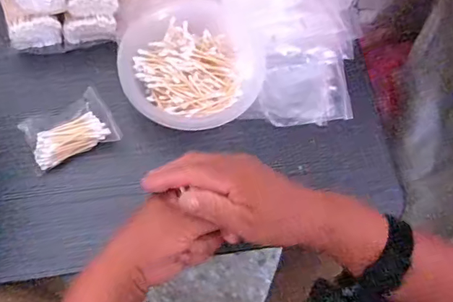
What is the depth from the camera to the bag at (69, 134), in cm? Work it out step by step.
Edges: (32, 152), (110, 112)
Physical span across the line of sight ≈ 10.6 cm
Apparent span = sqrt((110 - 32)^2 + (152 - 112)^2) = 88 px
Focal length ≈ 440 px
Depth = focal length * physical span / apparent span = 440 * 10.6 / 88 = 53.0 cm
